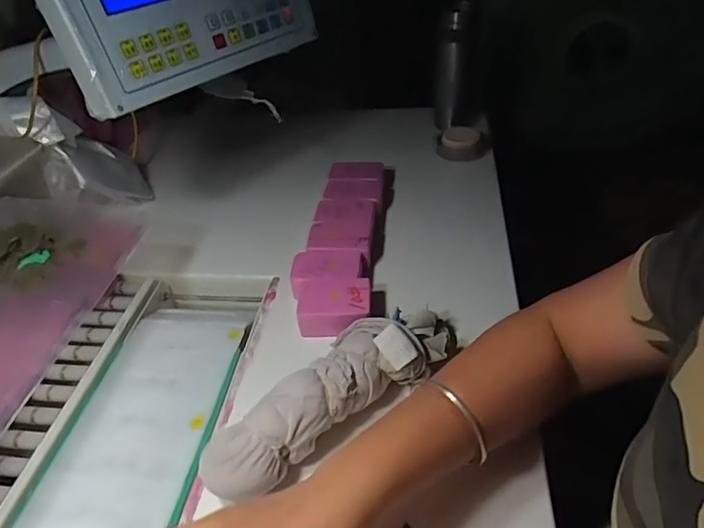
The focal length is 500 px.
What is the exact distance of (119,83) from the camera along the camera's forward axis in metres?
0.425

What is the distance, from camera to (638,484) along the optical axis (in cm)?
25.8

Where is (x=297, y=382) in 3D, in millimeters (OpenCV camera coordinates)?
(-41, 89, 380)

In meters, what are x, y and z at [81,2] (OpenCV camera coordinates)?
(-0.212, -0.206, 0.396)

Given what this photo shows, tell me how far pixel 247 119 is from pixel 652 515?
831 millimetres

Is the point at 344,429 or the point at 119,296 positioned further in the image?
the point at 119,296

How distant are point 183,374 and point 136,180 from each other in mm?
356

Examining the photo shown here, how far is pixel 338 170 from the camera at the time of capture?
25.57 inches

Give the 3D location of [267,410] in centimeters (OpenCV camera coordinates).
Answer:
(-6.2, 10.8, 37.0)

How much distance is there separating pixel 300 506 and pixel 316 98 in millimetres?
696

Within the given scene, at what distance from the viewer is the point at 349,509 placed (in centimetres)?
27.9

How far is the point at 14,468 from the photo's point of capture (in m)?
0.407

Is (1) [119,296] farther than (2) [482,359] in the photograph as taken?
Yes

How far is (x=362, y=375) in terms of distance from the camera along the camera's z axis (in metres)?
0.394

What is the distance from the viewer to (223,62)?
19.28 inches

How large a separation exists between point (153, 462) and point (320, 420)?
5.51 inches

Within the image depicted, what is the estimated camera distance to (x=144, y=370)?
46.0 cm

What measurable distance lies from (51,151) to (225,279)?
254 millimetres

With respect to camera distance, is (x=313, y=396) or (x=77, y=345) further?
(x=77, y=345)

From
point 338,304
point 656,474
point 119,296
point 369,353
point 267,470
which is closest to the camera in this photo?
point 656,474

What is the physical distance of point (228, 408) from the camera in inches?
17.09

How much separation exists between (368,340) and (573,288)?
0.163 meters

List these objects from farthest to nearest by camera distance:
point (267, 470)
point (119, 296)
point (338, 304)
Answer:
point (119, 296) → point (338, 304) → point (267, 470)
